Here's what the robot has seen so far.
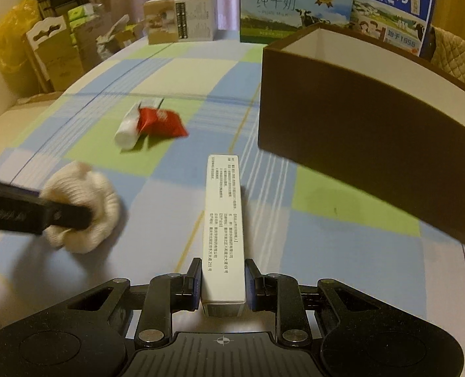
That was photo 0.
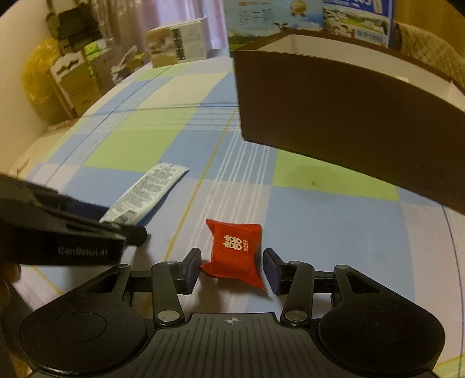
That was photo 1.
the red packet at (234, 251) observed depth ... 0.130m.
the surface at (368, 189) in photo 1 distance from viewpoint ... 0.199m.
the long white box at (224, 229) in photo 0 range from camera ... 0.136m.
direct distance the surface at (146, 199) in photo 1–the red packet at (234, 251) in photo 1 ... 0.121m.
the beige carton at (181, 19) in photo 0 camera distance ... 0.511m.
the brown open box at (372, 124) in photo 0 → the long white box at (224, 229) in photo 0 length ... 0.152m.
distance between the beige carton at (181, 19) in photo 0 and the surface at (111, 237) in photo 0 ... 0.573m.
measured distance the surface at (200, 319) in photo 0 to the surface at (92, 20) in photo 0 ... 1.407m.
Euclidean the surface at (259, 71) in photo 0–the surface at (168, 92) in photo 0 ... 0.174m.
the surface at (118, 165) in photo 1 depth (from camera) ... 0.269m.
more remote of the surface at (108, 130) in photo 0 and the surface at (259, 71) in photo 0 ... The surface at (259, 71) in photo 0.
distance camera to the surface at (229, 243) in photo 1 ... 0.134m.
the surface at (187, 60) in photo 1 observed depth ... 0.553m.
